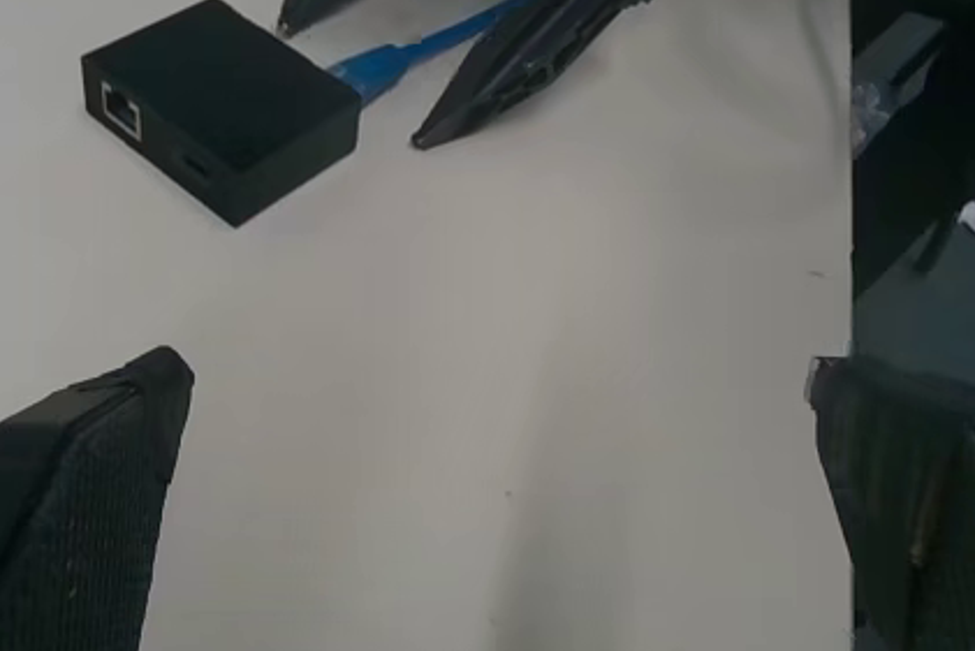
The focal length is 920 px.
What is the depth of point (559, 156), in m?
0.251
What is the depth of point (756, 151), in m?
0.270
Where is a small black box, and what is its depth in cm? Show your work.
Pixel: (239, 119)
Opposite edges: (133, 32), (314, 176)
Size in pixels = sqrt((314 - 133)^2 + (176 - 32)^2) = 231 px
True size ≈ 5.8 cm
Distance from the camera = focal length * true size / size in pixels = 920 * 5.8 / 231 = 23.1 cm
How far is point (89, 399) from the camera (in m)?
0.083
